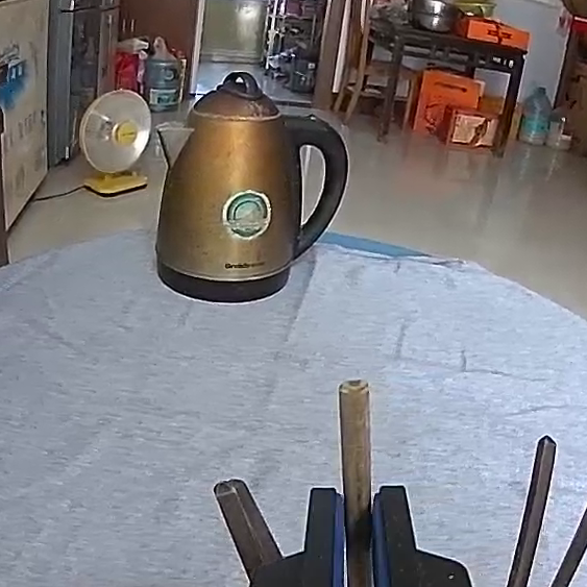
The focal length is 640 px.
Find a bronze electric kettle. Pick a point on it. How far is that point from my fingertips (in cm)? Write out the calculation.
Where the fingertips would meet: pixel (343, 508), depth ≈ 13.1 cm
Bronze electric kettle: pixel (234, 235), depth ≈ 64.5 cm
Forward = object depth - fingertip depth = 64.5 - 13.1 = 51.4 cm
Right of the fingertips ≈ -11.4 cm
Down from the fingertips ≈ -14.4 cm
Distance = √(forward² + right² + down²) = √(51.4² + (-11.4)² + (-14.4)²) = 54.6 cm
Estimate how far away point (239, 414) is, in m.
0.524
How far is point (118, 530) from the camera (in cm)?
40.0
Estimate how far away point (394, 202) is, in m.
2.850
